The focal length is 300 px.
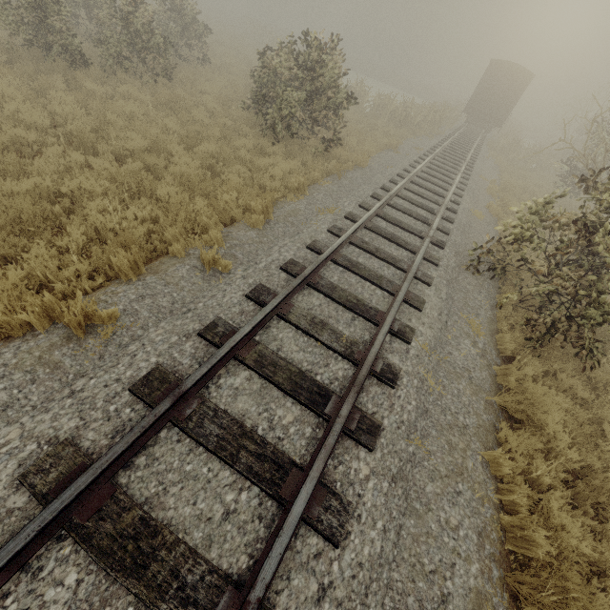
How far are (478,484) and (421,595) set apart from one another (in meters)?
1.52

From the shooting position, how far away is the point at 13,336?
11.5 feet

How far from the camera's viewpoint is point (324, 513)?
2.81 meters

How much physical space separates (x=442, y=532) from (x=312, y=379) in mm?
2062

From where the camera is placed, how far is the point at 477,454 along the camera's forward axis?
4.03m

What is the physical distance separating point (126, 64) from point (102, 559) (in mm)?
15615

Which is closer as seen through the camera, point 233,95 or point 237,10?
point 233,95

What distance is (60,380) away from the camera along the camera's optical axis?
10.4ft

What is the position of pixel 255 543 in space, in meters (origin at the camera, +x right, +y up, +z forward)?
(-0.41, -2.00, 2.56)

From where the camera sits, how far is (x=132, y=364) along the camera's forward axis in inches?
133

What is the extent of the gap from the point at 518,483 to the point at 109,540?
476cm

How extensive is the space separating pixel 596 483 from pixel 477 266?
4.81 m

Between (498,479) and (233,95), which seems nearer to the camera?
(498,479)

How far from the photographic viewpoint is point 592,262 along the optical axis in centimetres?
615

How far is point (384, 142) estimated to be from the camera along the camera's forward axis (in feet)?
48.7

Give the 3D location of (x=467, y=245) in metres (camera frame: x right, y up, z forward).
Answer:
(4.70, 1.72, 8.83)

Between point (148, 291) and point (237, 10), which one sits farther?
point (237, 10)

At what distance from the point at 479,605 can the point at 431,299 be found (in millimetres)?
4351

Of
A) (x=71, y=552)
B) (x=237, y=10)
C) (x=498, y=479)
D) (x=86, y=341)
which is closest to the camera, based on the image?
(x=71, y=552)

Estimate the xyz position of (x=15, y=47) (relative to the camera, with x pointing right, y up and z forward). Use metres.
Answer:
(-9.05, 8.07, 9.55)

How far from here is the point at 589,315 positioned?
5.37m

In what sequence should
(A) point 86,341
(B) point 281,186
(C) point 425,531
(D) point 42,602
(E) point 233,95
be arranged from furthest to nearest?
(E) point 233,95
(B) point 281,186
(A) point 86,341
(C) point 425,531
(D) point 42,602

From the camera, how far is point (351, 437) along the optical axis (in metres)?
3.44
